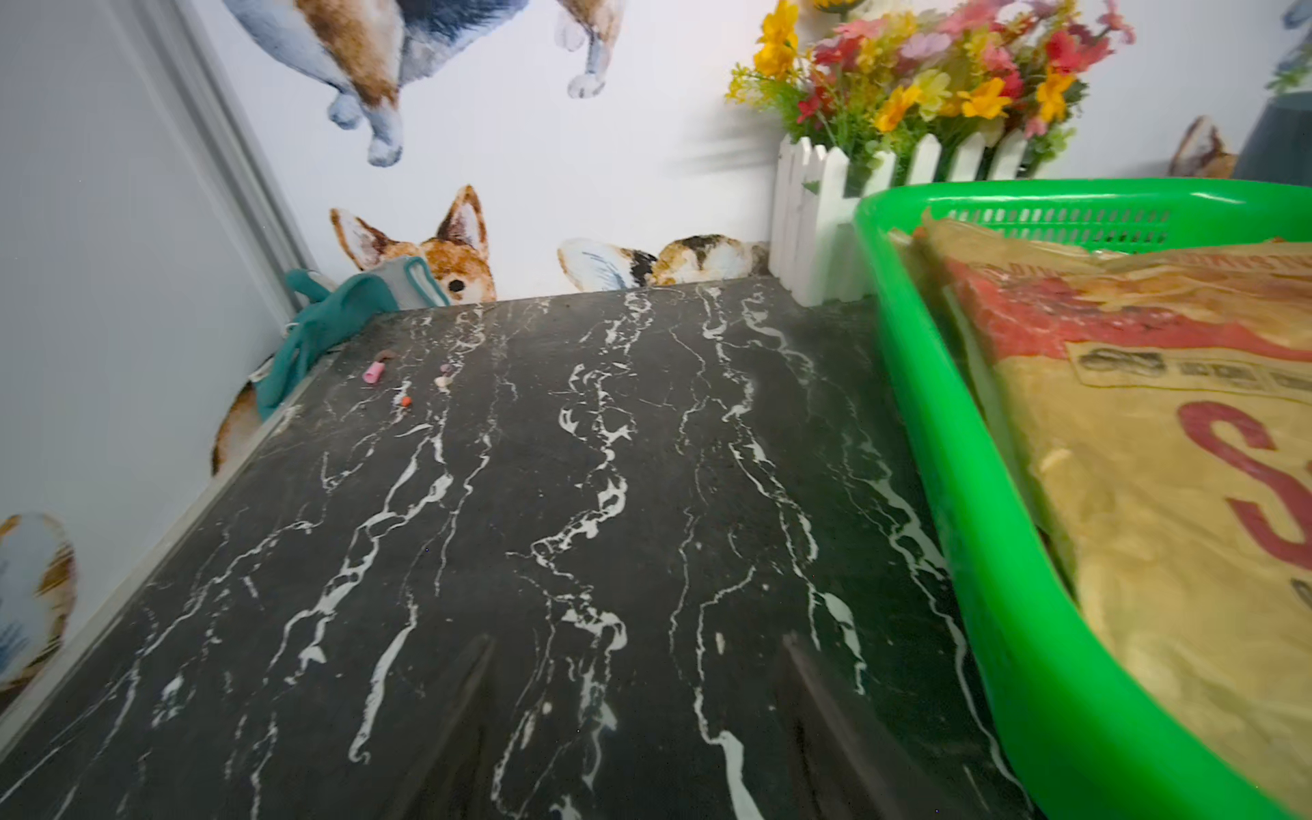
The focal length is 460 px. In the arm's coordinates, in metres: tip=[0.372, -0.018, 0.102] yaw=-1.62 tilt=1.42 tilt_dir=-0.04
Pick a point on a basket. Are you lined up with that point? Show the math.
Basket: pixel (1104, 756)
Spot straight below the gripper: (659, 818)
Gap right in the image: about 0.085 m
Gap up in the image: about -0.015 m, ignoring height (the point only appears above the landing spot because of the viewpoint)
Image right, in the arm's axes = (cos(yaw), sin(yaw)) = (cos(-1.62), sin(-1.62)) = (-0.049, -0.999)
Image up, in the arm's axes = (-sin(yaw), cos(yaw)) = (0.999, -0.049)
Move = gap right * image right + gap up * image up = 0.085 * (-0.049, -0.999) + (-0.015) * (0.999, -0.049) = (-0.019, -0.084) m
Target = tip + move = (0.372, -0.018) + (-0.019, -0.084) = (0.353, -0.102) m
Distance to move = sqrt((-0.019)^2 + (-0.084)^2) = 0.086 m
Lined up (within 0.02 m)? 0.086 >= 0.02, so no
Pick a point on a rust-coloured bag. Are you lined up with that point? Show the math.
Rust-coloured bag: pixel (1150, 357)
Spot straight below the gripper: (659, 818)
Gap right in the image: about 0.188 m
Gap up in the image: about 0.098 m
Image right, in the arm's axes = (cos(yaw), sin(yaw)) = (cos(-1.62), sin(-1.62)) = (-0.049, -0.999)
Image up, in the arm's axes = (-sin(yaw), cos(yaw)) = (0.999, -0.049)
Move = gap right * image right + gap up * image up = 0.188 * (-0.049, -0.999) + 0.098 * (0.999, -0.049) = (0.089, -0.193) m
Target = tip + move = (0.372, -0.018) + (0.089, -0.193) = (0.461, -0.211) m
Distance to move = sqrt(0.089^2 + (-0.193)^2) = 0.213 m
Lined up (within 0.02 m)? 0.213 >= 0.02, so no
